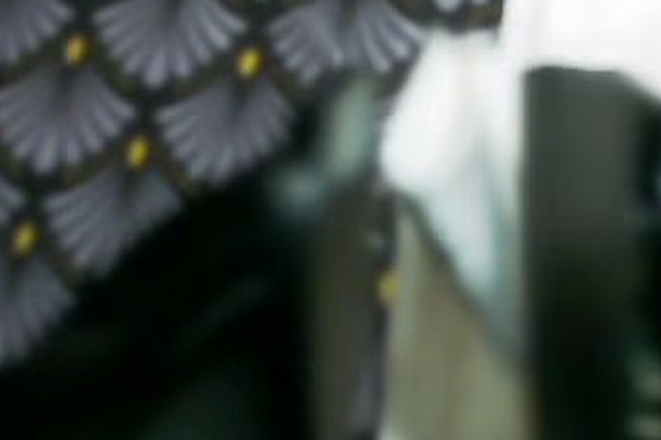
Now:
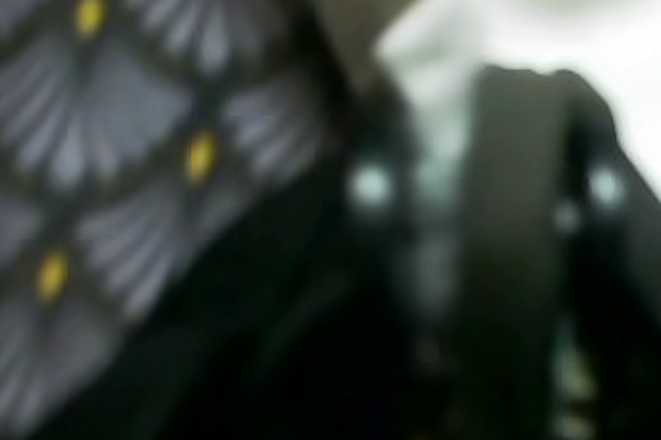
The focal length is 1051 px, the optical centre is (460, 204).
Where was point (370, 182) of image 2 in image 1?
on the gripper
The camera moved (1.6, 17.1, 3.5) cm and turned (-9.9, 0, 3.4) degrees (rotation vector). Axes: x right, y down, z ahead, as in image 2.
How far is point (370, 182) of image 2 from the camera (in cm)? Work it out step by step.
In image 1: it moves with the camera, so can't triangulate
Estimated depth ≈ 9.9 cm
